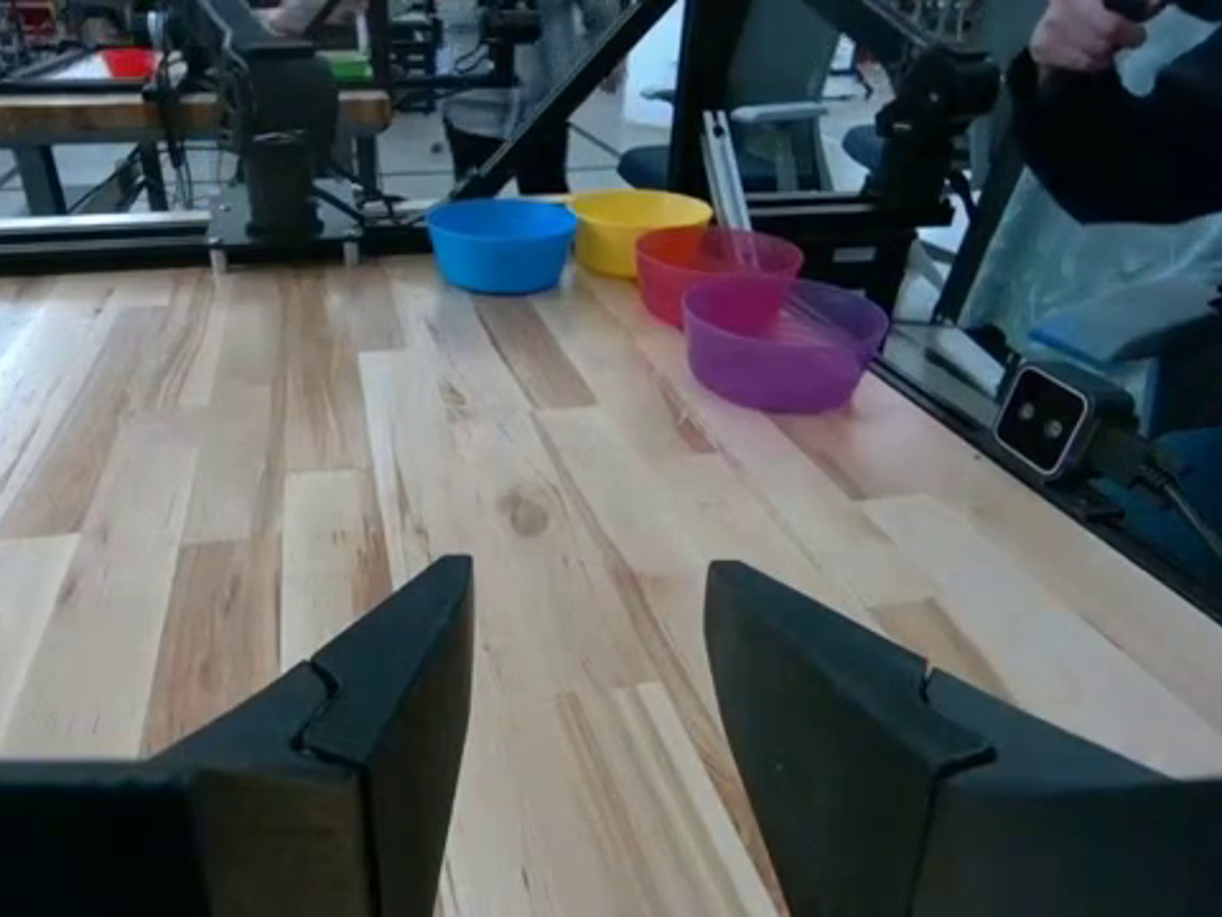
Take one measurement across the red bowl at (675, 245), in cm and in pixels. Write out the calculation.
Actual size ≈ 11.5 cm
Edges: (639, 281), (803, 261)
Size in the image = sqrt((803 - 639)^2 + (281 - 261)^2) = 165 px
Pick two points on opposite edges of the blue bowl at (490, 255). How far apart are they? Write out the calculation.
Actual size ≈ 10.6 cm
Edges: (434, 247), (568, 247)
Size in the image = 568 - 434 = 134 px
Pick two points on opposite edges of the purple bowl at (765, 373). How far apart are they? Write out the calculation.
Actual size ≈ 10.5 cm
Edges: (688, 343), (879, 343)
Size in the image = 879 - 688 = 191 px
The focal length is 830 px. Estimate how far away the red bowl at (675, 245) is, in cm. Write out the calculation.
Depth = focal length * actual size / size in the image = 830 * 11.5 / 165 = 57.8 cm
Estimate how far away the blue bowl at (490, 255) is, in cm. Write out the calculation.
Depth = focal length * actual size / size in the image = 830 * 10.6 / 134 = 65.7 cm
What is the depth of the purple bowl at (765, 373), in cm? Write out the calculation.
Depth = focal length * actual size / size in the image = 830 * 10.5 / 191 = 45.6 cm
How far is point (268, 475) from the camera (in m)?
0.412
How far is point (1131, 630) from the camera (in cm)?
32.1
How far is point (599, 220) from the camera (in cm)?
65.8
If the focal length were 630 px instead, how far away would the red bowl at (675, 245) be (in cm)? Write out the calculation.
Depth = focal length * actual size / size in the image = 630 * 11.5 / 165 = 43.9 cm
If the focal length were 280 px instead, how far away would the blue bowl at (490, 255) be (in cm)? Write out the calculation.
Depth = focal length * actual size / size in the image = 280 * 10.6 / 134 = 22.1 cm
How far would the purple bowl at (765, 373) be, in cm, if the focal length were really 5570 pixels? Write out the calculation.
Depth = focal length * actual size / size in the image = 5570 * 10.5 / 191 = 306.2 cm
